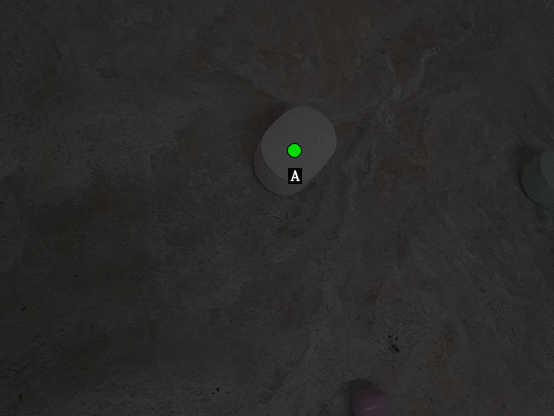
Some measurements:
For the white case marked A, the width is 39 millimetres.
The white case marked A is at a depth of 261 millimetres.
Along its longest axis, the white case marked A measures 58 millimetres.
